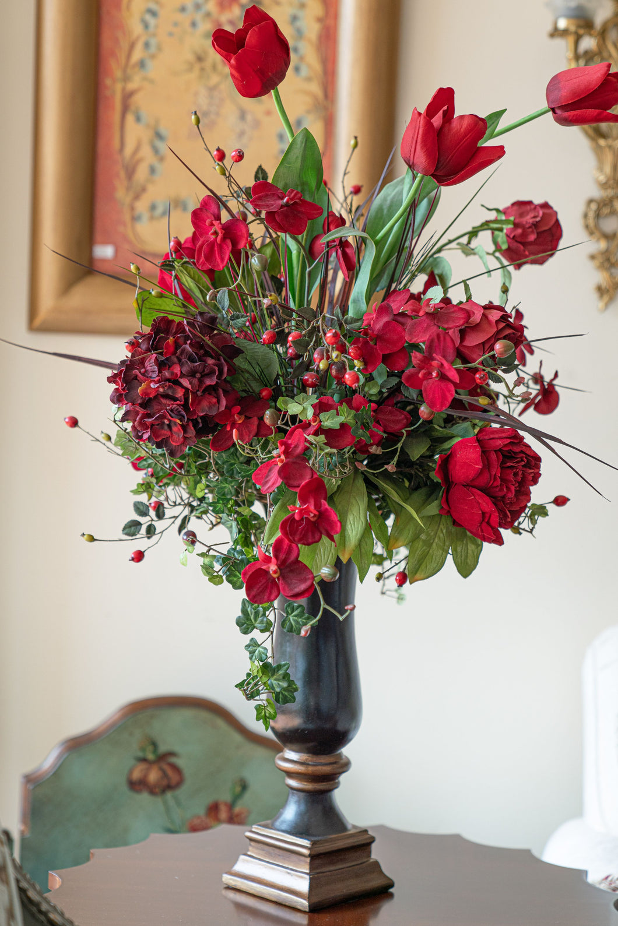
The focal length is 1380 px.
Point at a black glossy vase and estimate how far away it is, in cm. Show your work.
Position in the image: (315, 768)
Opposite edges: (304, 908), (337, 560)
Apparent size = sqrt((337 - 304)**2 + (908 - 560)**2) = 350 px
Physical size ~ 36.4 cm
Distance = focal length * physical size / apparent size = 1380 * 36.4 / 350 = 143.5 cm
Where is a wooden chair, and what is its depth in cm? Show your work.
Position in the image: (146, 781)
Opposite edges: (22, 819), (276, 743)
Apparent size = sqrt((276 - 22)**2 + (819 - 743)**2) = 265 px
Physical size ~ 41.5 cm
Distance = focal length * physical size / apparent size = 1380 * 41.5 / 265 = 216.1 cm
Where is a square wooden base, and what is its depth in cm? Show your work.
Position in the image: (309, 868)
Opposite edges: (227, 872), (392, 880)
Apparent size = sqrt((392 - 227)**2 + (880 - 872)**2) = 165 px
Physical size ~ 17.2 cm
Distance = focal length * physical size / apparent size = 1380 * 17.2 / 165 = 143.9 cm
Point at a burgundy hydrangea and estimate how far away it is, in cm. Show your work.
Position in the image: (176, 383)
Opposite edges: (148, 442), (206, 314)
Apparent size = sqrt((206 - 148)**2 + (442 - 314)**2) = 141 px
Physical size ~ 13.1 cm
Distance = focal length * physical size / apparent size = 1380 * 13.1 / 141 = 128.2 cm
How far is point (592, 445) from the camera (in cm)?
226.5
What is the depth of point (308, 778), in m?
1.450
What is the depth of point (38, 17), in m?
2.219
